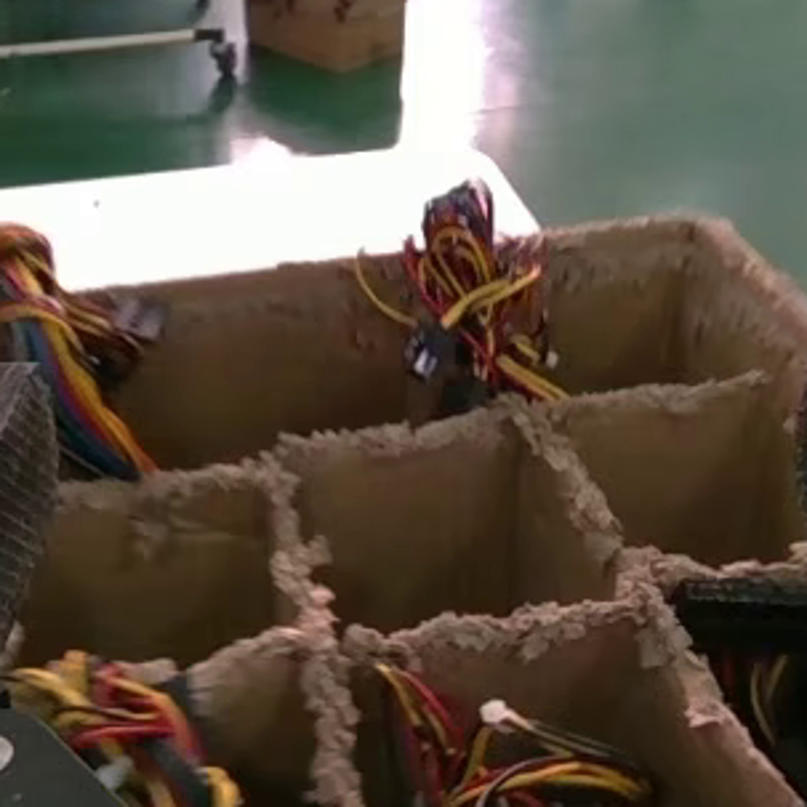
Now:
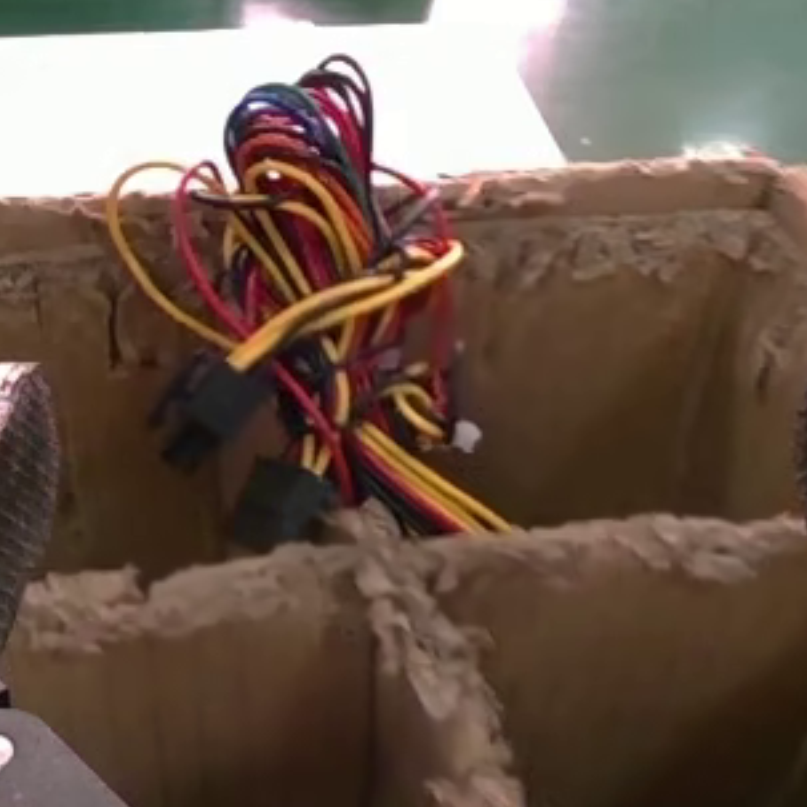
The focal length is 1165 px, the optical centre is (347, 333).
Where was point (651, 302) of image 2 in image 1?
[634, 299]
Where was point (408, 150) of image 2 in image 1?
hidden
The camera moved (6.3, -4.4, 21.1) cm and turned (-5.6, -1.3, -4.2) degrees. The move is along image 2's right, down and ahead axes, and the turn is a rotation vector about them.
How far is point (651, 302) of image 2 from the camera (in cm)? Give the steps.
Match in image 1: (634, 299)
Lens distortion: small
Corrected for the turn = (634, 299) rotated by (5.6, 1.3, 4.2) degrees = (670, 206)
Shift in y = 206 - 302 = -96 px
Pixels from centre = 206 - 333 = -127 px
Depth = (focal length · move down - pixels from centre · move ahead) / shift = (1165 · (-4.4) - (-127) · 21.1) / (-96) = (-5126 - (-2679.7)) / (-96) = -2446.3 / (-96) = 25.5 cm
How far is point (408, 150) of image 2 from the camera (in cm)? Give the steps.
Match in image 1: hidden, so can't triangulate
Depth by eye ≈ 78.2 cm
